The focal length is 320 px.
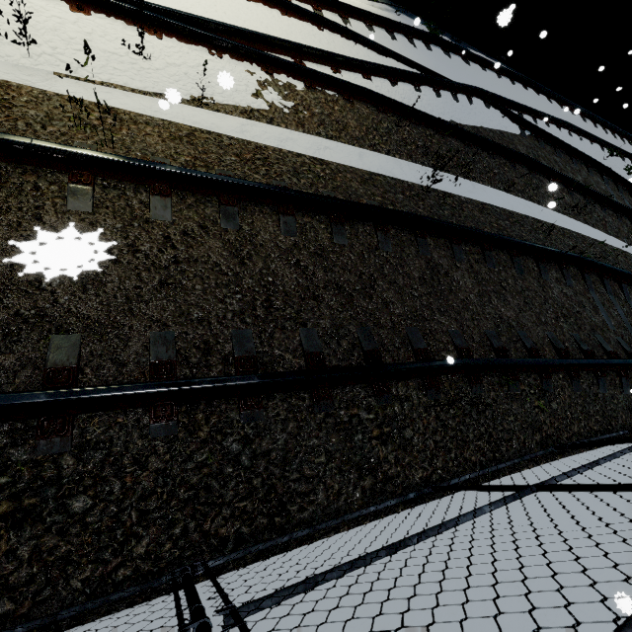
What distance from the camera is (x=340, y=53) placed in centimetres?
608

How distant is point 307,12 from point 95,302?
6.86 metres

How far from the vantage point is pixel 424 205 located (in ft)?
16.4

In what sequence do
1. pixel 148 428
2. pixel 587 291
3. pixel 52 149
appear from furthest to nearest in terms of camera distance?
pixel 587 291 > pixel 52 149 > pixel 148 428

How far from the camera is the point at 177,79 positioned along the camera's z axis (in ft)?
13.0

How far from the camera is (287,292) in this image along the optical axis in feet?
10.4

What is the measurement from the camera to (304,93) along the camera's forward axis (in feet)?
16.4

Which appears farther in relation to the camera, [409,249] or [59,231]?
[409,249]

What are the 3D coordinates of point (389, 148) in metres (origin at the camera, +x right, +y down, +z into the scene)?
(1.29, -2.92, 5.52)

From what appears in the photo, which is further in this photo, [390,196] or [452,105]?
[452,105]

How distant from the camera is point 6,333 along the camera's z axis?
210 centimetres

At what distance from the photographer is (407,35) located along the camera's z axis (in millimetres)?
8000

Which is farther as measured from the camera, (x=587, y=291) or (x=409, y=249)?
(x=587, y=291)

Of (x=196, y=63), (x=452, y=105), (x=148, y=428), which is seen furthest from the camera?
(x=452, y=105)

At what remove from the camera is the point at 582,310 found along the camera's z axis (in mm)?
5570

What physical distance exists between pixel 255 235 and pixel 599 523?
5109 mm

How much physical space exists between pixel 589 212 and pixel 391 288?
7.99 metres

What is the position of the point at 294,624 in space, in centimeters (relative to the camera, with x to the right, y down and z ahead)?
(-14, 208, 213)

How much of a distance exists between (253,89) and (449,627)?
20.9 ft

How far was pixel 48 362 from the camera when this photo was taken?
2.08 m

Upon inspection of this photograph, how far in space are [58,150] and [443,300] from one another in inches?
167

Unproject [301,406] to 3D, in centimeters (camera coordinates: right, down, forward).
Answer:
(-12, 76, 267)

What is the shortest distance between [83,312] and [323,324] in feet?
6.50
